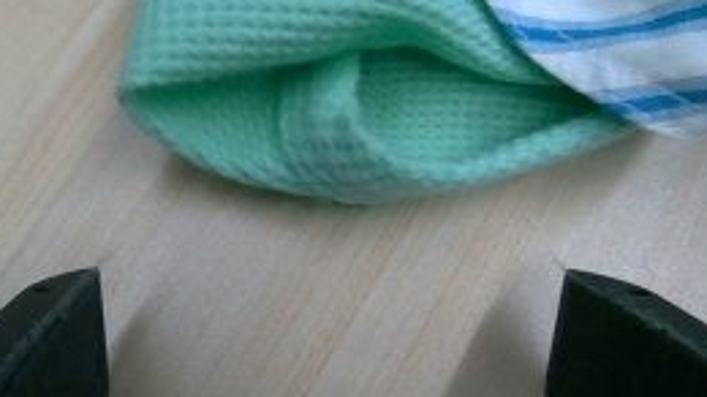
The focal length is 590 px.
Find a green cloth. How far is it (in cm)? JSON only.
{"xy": [330, 77], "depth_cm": 10.4}
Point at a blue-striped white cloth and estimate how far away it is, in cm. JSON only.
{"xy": [673, 25], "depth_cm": 10.8}
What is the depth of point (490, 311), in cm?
10.9
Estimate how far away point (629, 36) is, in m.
0.108
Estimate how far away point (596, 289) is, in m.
0.080
